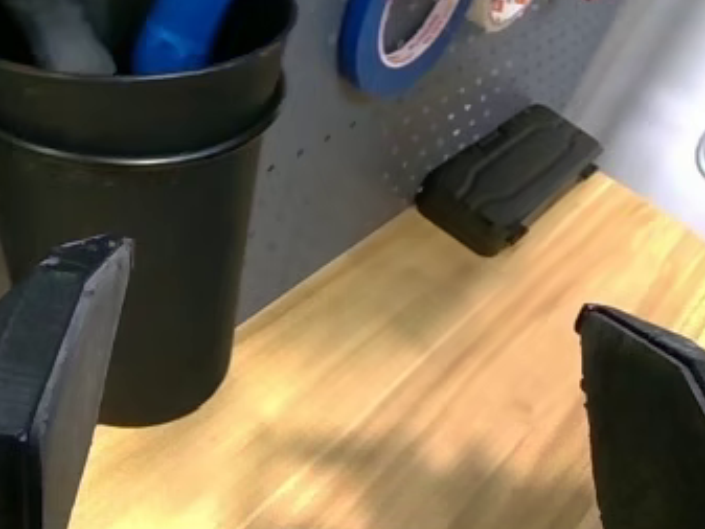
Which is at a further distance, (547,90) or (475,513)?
(547,90)

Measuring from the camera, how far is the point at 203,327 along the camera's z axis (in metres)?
0.23

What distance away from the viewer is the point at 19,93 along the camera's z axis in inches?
6.52

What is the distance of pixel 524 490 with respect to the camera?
505mm

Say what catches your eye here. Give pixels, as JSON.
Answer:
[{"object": "cup", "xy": [137, 235]}]

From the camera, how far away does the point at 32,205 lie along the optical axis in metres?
0.19

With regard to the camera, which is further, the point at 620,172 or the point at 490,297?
the point at 620,172

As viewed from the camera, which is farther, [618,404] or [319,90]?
[319,90]

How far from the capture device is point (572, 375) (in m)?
0.59

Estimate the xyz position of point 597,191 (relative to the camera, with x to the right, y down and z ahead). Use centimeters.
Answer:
(22.0, -6.7, 76.1)

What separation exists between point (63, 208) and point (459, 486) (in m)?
0.37

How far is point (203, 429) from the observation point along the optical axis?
0.48 metres

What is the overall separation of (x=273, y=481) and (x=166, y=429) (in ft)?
0.23

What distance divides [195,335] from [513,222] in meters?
0.45

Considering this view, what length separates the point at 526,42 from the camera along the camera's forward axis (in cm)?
65.4

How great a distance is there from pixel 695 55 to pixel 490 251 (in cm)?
46.9

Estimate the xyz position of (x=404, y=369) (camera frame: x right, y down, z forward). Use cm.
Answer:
(3.3, 6.9, 55.3)

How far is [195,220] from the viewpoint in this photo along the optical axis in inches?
7.74
